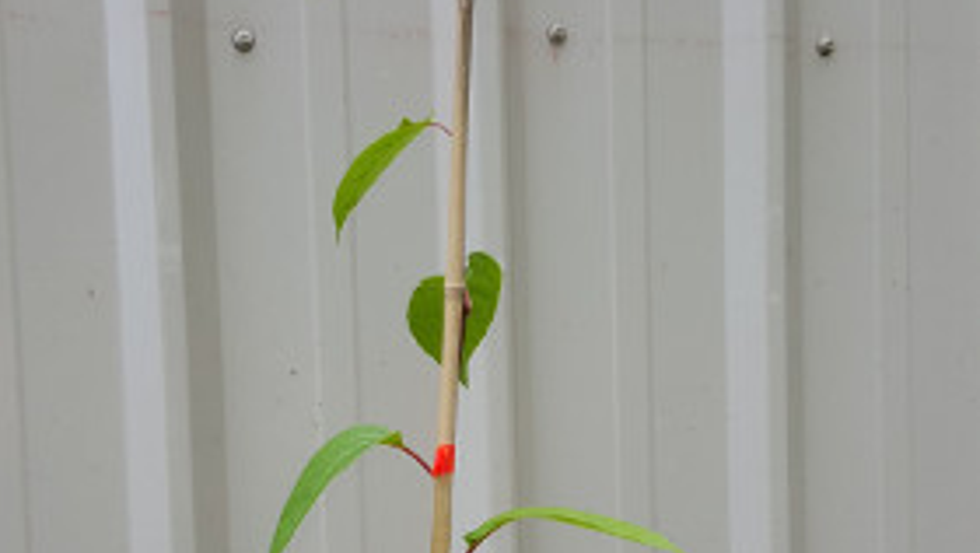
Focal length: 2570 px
Tip to tip, the green leaf at column 572, row 519 measures about 11 cm.
